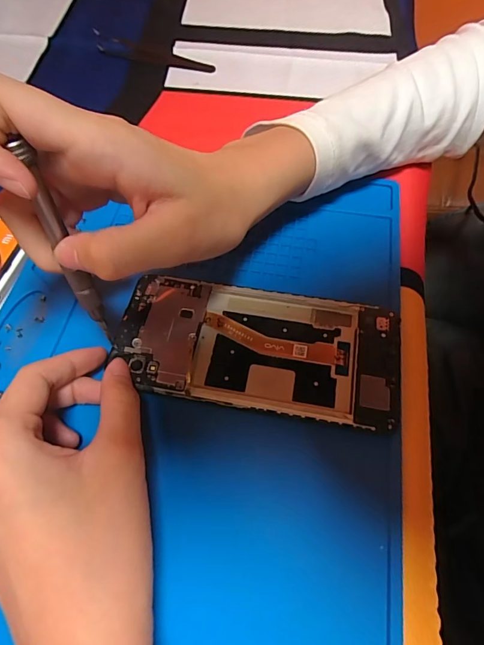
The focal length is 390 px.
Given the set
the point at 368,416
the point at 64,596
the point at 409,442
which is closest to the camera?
the point at 64,596

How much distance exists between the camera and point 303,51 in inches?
14.29

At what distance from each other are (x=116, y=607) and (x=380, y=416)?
134 mm

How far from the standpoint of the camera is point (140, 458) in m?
0.15

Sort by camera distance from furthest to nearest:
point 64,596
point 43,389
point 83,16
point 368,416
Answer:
1. point 83,16
2. point 368,416
3. point 43,389
4. point 64,596

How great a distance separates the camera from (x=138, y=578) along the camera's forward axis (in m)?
0.13

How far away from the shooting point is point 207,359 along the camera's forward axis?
208 mm

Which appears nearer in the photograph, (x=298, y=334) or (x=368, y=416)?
(x=368, y=416)

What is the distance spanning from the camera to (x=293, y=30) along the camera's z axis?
389 mm

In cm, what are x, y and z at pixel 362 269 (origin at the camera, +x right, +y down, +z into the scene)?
(7.4, -3.2, 24.0)

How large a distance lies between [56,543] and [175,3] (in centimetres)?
51.1

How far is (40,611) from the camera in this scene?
119 mm

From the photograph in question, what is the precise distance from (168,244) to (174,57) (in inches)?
11.66

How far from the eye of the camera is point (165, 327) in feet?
0.70

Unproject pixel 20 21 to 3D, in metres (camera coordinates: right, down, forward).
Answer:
(-0.226, -0.306, 0.401)

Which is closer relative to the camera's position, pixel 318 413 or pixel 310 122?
pixel 318 413

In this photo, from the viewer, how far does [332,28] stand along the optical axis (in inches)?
15.16

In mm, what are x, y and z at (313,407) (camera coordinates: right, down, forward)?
(35, 42, 192)

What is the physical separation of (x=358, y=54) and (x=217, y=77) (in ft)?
0.43

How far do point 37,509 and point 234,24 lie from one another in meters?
0.45

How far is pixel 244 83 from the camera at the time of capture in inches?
13.33

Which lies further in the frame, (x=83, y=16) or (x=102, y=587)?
(x=83, y=16)

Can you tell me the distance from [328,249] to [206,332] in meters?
0.10
